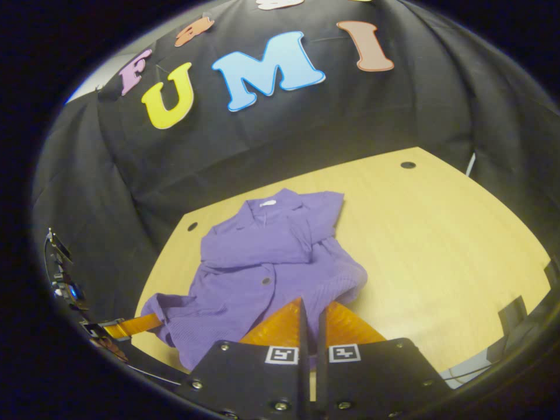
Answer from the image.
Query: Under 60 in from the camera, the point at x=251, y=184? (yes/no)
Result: yes
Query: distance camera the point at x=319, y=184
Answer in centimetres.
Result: 61.2 cm
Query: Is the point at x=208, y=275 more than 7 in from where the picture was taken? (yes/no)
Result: yes
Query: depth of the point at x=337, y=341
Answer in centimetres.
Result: 7.3 cm
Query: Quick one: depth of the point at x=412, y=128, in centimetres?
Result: 52.4 cm
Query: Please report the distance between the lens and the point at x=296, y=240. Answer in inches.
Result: 15.5 in
